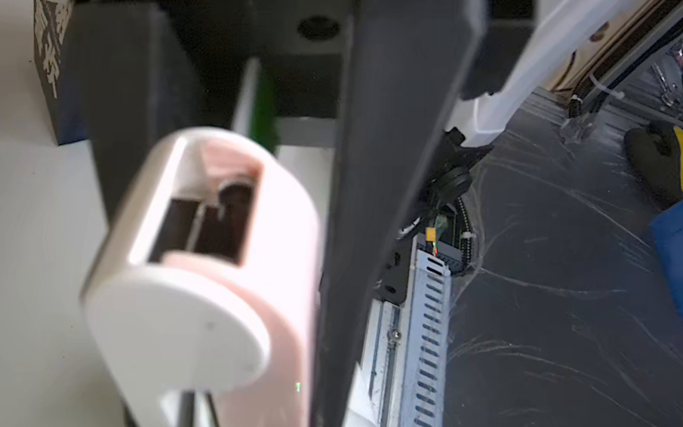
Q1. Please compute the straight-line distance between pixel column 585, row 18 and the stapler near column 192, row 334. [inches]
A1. 15.6 in

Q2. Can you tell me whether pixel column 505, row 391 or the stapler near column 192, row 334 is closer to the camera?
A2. the stapler near column 192, row 334

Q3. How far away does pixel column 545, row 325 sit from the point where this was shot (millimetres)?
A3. 578 mm

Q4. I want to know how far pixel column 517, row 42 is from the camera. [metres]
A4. 0.114 m

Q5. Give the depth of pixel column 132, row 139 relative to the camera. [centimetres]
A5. 9.9 cm

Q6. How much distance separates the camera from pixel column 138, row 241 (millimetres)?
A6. 74 mm

